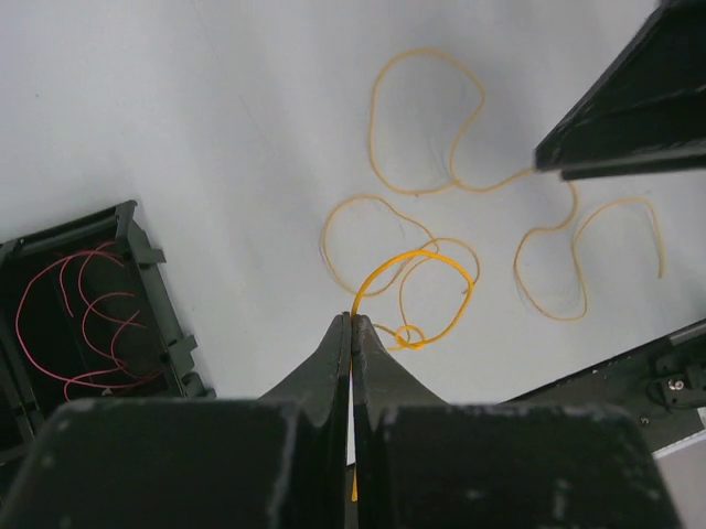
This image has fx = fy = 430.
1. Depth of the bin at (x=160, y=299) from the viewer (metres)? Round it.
0.39 metres
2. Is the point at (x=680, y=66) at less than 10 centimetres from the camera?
No
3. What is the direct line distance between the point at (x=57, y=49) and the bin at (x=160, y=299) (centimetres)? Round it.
26 centimetres
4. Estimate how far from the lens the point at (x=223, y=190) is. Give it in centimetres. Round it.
43 centimetres
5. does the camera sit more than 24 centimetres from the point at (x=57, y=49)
Yes
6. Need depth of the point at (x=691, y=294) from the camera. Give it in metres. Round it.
0.50 metres
